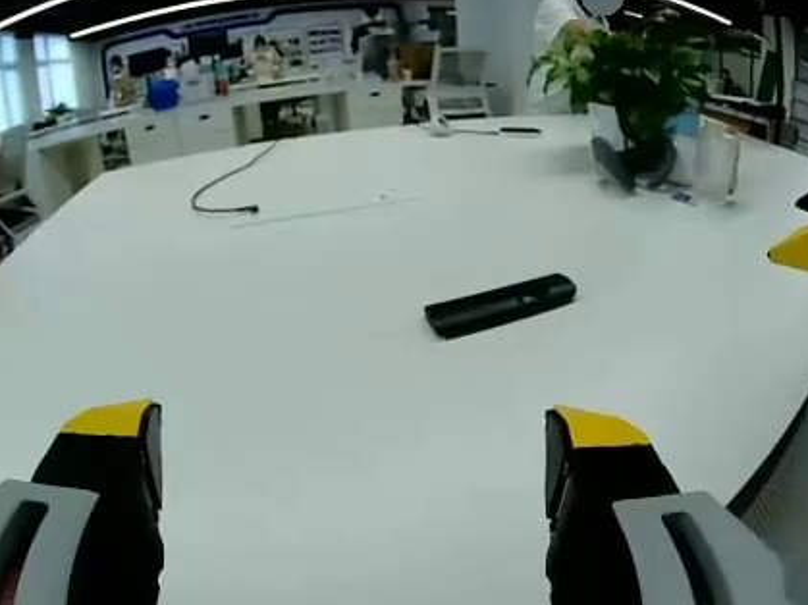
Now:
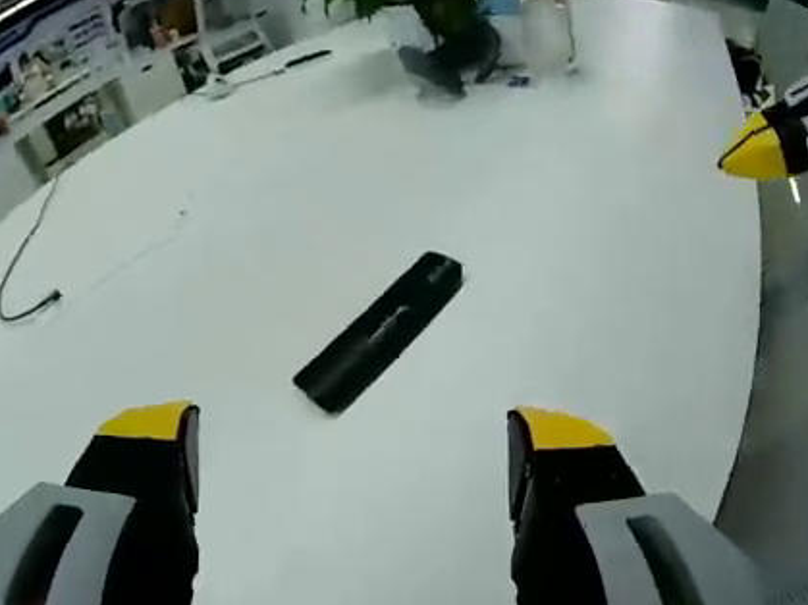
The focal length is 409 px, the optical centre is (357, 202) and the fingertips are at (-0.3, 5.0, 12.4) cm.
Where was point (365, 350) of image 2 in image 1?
[486, 312]
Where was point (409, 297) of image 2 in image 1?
[534, 293]
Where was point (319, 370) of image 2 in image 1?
[445, 310]
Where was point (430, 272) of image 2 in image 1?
[553, 286]
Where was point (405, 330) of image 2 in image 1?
[521, 311]
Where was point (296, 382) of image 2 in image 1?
[426, 310]
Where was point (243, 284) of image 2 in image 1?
[413, 250]
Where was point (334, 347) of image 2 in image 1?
[463, 301]
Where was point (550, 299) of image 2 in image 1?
[633, 334]
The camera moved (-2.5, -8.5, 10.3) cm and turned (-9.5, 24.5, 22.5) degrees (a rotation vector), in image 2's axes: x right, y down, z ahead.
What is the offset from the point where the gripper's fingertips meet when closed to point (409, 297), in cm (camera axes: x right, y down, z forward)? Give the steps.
In image 1: (534, 293)
Lens distortion: significant, but it mostly cancels in the depth
Without the rotation = (534, 293) rotated by (9.5, -24.5, -22.5) degrees = (358, 185)
Parallax in y = 185 - 297 = -112 px
Pixels from centre = 185 - 202 = -17 px
Depth = (focal length * move down - pixels from centre * move ahead) / parallax = (409 * (-8.5) - (-17) * 10.3) / (-112) = (-3476.5 - (-175.1)) / (-112) = -3301.4 / (-112) = 29.5 cm
Right of the camera ≈ 3.9 cm
Down from the camera ≈ 7.1 cm
From the fingertips = (right, down, depth) - fingertips = (3.9, 7.1, 29.5) - (-0.3, 5.0, 12.4) = (4.2, 2.1, 17.1) cm
Would the fingertips close on that exact spot? no
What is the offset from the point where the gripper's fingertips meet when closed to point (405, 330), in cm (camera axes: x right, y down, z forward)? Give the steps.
In image 1: (521, 311)
Lens distortion: significant, but it mostly cancels in the depth
Without the rotation = (521, 311) rotated by (9.5, -24.5, -22.5) degrees = (354, 204)
Parallax in y = 204 - 330 = -126 px
Pixels from centre = 204 - 202 = 2 px
Depth = (focal length * move down - pixels from centre * move ahead) / parallax = (409 * (-8.5) - 2 * 10.3) / (-126) = (-3476.5 - 20.6) / (-126) = -3497.1 / (-126) = 27.8 cm
Right of the camera ≈ 3.5 cm
Down from the camera ≈ 9.1 cm
From the fingertips = (right, down, depth) - fingertips = (3.5, 9.1, 27.8) - (-0.3, 5.0, 12.4) = (3.8, 4.1, 15.4) cm
Would the fingertips close on that exact spot? no
